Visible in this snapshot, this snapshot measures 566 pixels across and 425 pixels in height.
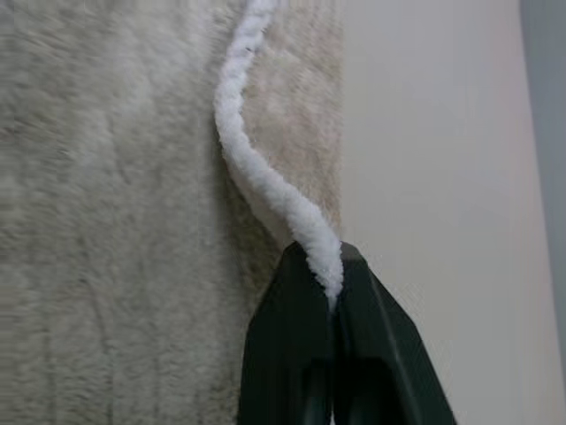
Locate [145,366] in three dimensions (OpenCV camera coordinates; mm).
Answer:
(-30, 34, 77)

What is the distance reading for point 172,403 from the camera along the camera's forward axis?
0.260ft

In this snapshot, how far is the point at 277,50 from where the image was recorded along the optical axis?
4.28 inches

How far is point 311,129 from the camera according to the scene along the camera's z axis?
115 mm

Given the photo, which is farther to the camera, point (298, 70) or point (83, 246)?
point (298, 70)

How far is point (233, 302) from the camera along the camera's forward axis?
0.296ft

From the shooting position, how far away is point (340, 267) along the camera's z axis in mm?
70

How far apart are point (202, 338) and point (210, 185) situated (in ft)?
0.129

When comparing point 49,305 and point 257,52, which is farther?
point 257,52

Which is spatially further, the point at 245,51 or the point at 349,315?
the point at 245,51

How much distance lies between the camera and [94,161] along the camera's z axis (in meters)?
0.077

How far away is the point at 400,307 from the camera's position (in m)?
0.067

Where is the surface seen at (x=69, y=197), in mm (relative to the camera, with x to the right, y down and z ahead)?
(-44, -3, 73)

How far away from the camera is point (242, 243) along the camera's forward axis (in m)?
0.096

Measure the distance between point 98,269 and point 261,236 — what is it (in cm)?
4.1

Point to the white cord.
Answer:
(264, 181)

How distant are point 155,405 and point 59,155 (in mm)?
58
